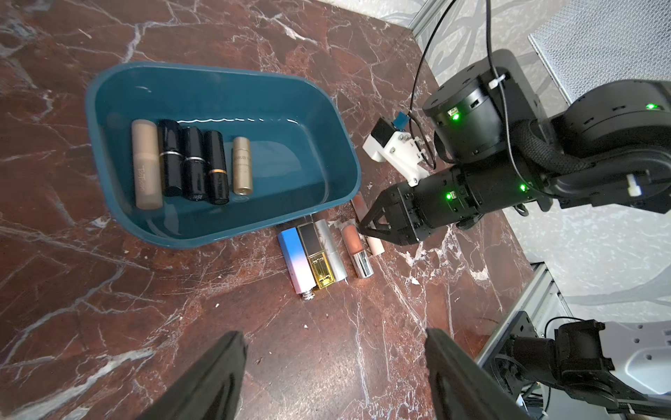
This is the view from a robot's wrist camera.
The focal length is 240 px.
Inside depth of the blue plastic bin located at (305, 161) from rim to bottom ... 2.5 in
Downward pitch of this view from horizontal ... 53 degrees
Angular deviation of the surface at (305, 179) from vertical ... 89 degrees
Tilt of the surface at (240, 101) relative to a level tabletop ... 82 degrees
